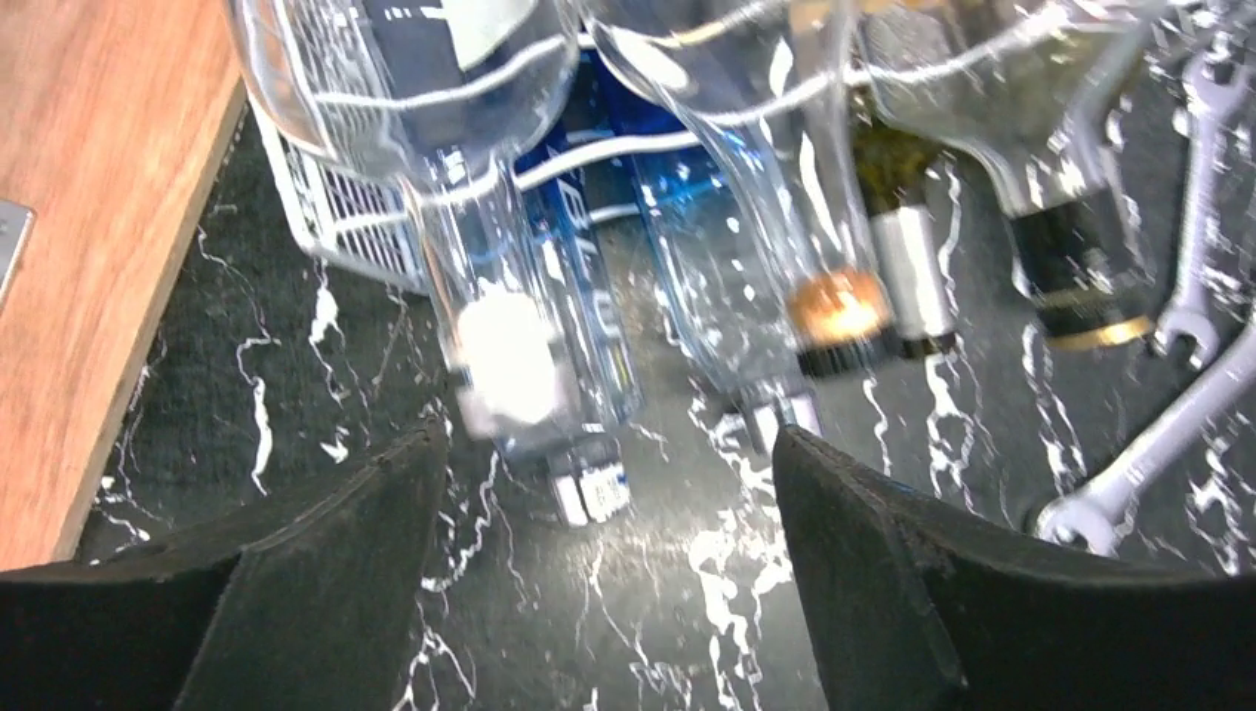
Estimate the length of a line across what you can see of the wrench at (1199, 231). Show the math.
True span ≈ 14.1 cm
Opposite edges: (1188, 337), (1215, 82)
Apparent span = √((1215 − 1188)² + (337 − 82)²) = 256 px
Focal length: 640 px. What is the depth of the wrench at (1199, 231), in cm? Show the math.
Distance = focal length × true span / apparent span = 640 × 14.1 / 256 = 35.2 cm
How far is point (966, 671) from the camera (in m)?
0.07
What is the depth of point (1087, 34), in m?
0.18
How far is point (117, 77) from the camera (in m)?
0.31
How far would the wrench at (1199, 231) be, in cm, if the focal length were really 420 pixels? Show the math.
Distance = focal length × true span / apparent span = 420 × 14.1 / 256 = 23.1 cm
